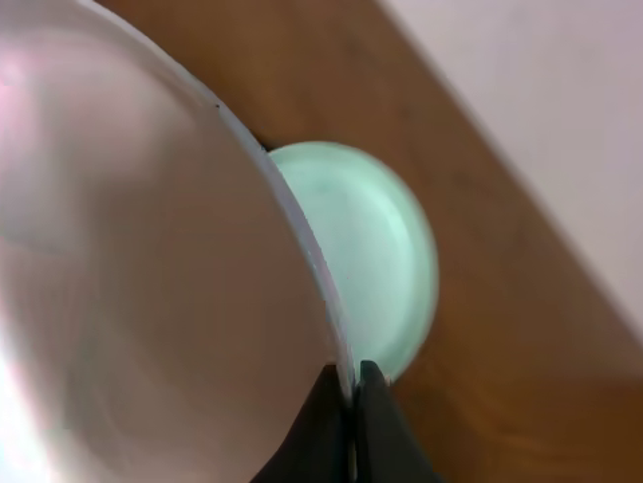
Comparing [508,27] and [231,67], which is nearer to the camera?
[231,67]

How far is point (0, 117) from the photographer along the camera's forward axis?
5.47 inches

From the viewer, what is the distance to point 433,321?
0.442 metres

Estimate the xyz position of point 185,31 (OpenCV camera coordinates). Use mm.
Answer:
(-105, -162, 340)

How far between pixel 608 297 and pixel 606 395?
0.165 m

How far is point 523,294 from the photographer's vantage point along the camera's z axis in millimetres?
570

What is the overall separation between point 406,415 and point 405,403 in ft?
0.034

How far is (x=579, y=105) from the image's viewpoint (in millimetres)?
486

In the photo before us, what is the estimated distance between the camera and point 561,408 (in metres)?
0.563

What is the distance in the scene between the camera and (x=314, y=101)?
1.341 ft

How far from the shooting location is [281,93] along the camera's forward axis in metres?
0.386

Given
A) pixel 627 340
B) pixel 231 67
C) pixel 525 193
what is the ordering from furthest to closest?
1. pixel 627 340
2. pixel 525 193
3. pixel 231 67

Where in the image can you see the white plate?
[377, 255]

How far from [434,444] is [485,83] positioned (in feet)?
1.326

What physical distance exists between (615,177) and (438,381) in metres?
0.362

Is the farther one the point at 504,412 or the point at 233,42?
the point at 504,412

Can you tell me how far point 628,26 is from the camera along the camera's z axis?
40.8 cm

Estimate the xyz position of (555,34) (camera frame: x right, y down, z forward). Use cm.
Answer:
(24.4, -21.6, 43.8)
